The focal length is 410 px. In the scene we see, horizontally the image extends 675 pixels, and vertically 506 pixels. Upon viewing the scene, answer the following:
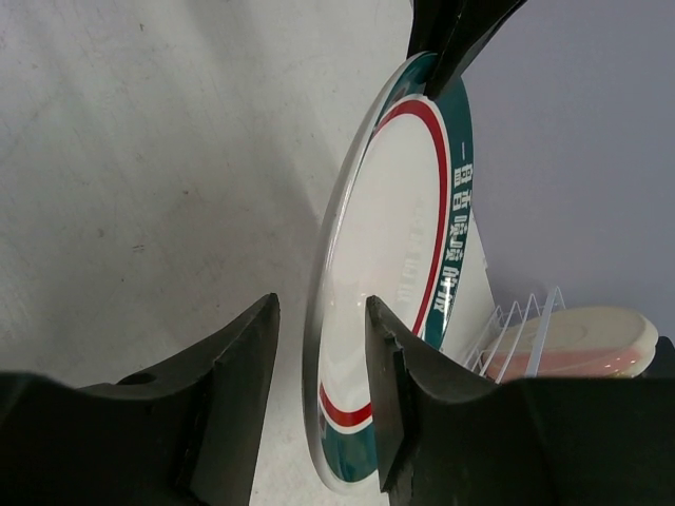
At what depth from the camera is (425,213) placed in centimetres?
25.0

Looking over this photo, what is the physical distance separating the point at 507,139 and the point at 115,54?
1.771ft

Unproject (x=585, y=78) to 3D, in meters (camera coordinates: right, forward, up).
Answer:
(0.318, 0.524, 0.232)

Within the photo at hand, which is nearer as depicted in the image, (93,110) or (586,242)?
(93,110)

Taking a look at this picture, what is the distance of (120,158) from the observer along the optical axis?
0.212 m

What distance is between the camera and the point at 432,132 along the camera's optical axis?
0.213 meters

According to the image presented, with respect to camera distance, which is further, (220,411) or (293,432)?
(293,432)

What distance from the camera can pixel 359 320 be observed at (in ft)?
0.656

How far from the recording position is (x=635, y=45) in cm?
48.6

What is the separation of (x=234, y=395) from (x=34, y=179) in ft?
0.521

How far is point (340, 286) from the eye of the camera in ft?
0.586

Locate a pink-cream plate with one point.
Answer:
(580,342)

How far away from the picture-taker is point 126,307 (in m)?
0.205

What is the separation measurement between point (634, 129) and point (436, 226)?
1.429ft

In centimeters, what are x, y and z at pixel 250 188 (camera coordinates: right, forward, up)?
(-6.0, 28.1, 4.8)

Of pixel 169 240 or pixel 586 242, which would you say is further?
pixel 586 242

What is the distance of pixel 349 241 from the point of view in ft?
0.604

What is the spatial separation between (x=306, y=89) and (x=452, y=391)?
34.2cm
